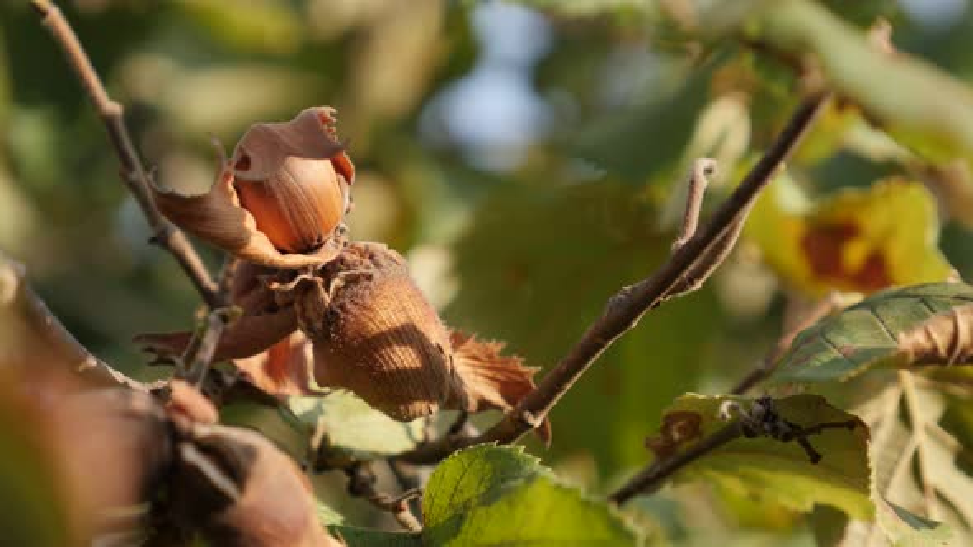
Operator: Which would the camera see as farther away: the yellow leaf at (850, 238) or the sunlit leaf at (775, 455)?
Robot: The yellow leaf.
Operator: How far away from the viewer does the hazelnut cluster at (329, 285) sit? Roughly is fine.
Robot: About 28 cm.
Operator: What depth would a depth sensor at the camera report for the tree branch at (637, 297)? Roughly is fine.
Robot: About 27 cm.
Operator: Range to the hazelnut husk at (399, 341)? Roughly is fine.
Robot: About 28 cm.
